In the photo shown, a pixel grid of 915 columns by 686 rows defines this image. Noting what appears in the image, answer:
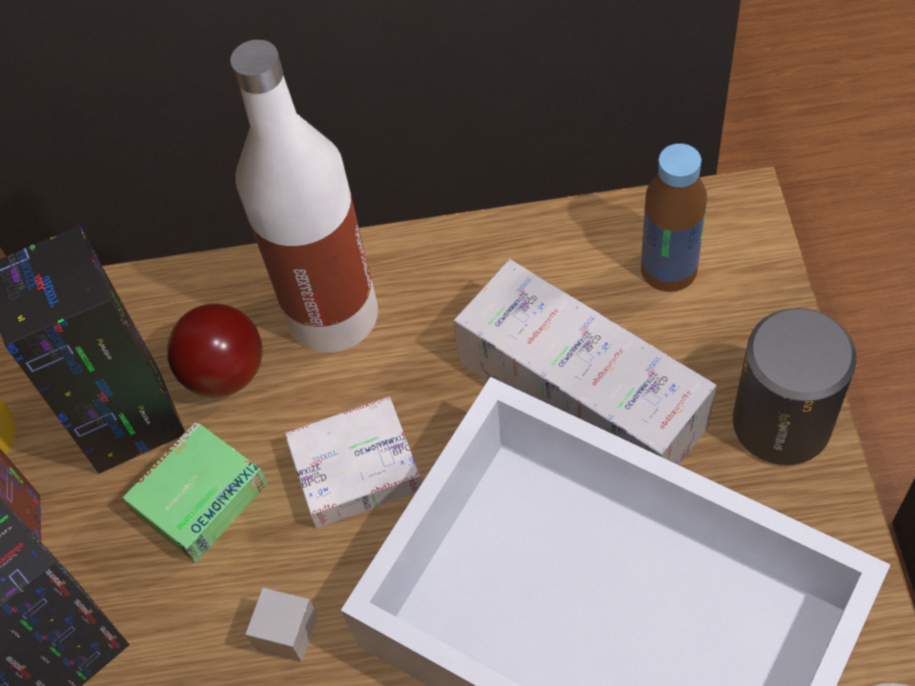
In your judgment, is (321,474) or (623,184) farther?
(623,184)

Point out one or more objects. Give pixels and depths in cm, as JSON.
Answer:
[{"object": "bottle", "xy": [674, 220], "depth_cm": 98.4}, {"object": "box", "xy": [195, 491], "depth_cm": 97.8}]

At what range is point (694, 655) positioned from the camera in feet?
2.987

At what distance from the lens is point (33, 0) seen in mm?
1094

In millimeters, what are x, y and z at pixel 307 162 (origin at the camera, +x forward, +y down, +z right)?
(889, -122, -101)

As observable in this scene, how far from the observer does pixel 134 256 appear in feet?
4.622

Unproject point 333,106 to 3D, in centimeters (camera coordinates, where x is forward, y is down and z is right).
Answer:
(124.7, -22.4, -11.8)

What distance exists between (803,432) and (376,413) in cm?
31.4

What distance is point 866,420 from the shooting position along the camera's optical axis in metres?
1.983

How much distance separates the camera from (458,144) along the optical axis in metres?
1.317

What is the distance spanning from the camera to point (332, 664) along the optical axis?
0.931 metres

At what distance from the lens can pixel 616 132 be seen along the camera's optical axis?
4.370 feet

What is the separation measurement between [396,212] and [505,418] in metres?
0.488

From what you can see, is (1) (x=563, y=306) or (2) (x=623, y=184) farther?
(2) (x=623, y=184)

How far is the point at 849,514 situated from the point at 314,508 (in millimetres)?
390

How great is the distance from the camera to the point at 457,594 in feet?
3.107

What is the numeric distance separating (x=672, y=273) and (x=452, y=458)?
0.827ft

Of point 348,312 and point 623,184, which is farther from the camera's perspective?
point 623,184
